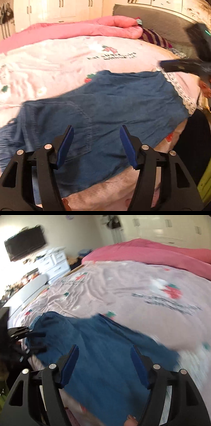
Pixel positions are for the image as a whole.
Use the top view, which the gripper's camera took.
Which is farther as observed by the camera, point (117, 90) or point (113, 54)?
point (113, 54)

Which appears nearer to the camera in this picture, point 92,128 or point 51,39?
point 92,128

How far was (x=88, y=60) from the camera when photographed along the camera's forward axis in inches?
14.68

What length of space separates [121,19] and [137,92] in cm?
120.4

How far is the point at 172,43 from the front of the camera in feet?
3.25

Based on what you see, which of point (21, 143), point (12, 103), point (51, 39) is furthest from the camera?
point (51, 39)

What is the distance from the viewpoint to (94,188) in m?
0.12

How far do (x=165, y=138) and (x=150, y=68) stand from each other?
0.31 meters

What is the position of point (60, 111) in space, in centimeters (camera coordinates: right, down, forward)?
(-8.3, 1.2, 17.3)

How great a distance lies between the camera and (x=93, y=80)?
0.850 feet

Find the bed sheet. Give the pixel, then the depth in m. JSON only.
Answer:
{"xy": [44, 65], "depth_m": 0.319}

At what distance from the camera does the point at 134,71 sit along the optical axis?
1.161ft

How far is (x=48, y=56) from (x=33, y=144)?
0.43 metres

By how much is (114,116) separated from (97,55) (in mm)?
329

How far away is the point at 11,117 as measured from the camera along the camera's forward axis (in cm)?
15.4

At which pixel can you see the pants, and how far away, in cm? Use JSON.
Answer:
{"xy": [96, 104], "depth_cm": 21.0}

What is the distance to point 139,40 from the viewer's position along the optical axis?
0.96 m

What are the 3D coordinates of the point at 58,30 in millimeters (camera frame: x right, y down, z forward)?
(-343, -578, 539)

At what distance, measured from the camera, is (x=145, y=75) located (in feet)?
1.03
